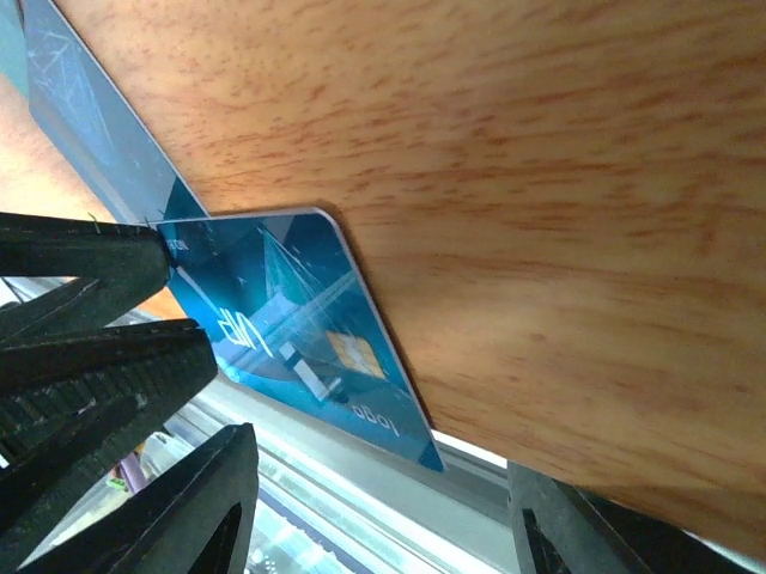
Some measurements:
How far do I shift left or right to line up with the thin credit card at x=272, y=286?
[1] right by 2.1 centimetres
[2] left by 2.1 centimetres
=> [2] left by 2.1 centimetres
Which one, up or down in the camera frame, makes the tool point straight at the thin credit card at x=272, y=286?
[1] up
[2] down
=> [1] up
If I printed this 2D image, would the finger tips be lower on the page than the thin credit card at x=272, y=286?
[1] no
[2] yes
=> [2] yes
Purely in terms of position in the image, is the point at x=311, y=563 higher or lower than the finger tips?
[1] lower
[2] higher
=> [1] lower
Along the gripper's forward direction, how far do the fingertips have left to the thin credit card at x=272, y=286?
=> 0.7 centimetres
